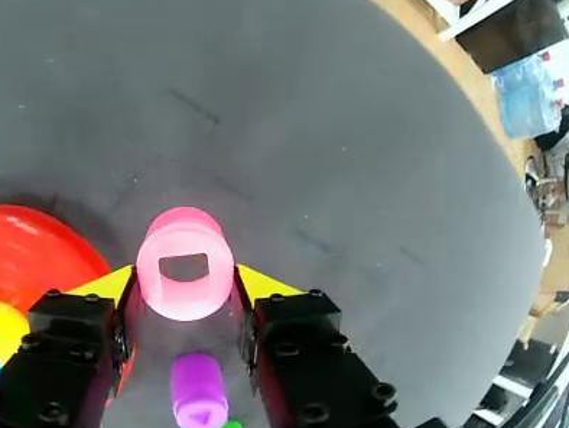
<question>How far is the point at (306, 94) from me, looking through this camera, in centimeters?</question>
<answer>Roughly 20.3 centimeters.</answer>
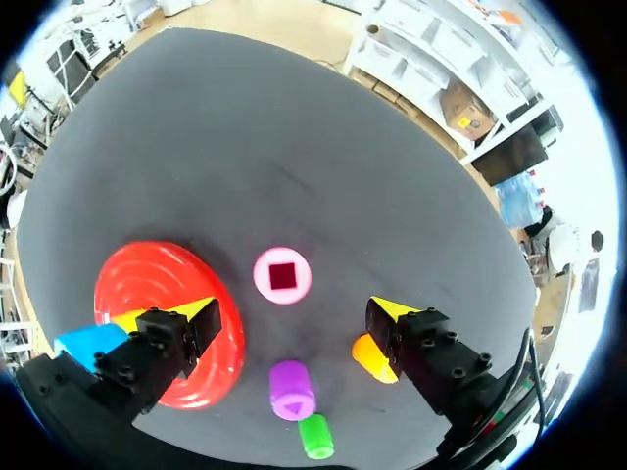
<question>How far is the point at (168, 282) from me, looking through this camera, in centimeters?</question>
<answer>Roughly 14.0 centimeters.</answer>
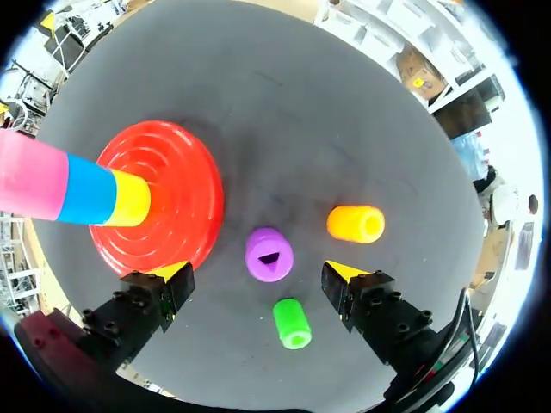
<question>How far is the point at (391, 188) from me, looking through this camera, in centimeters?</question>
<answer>Roughly 17.6 centimeters.</answer>
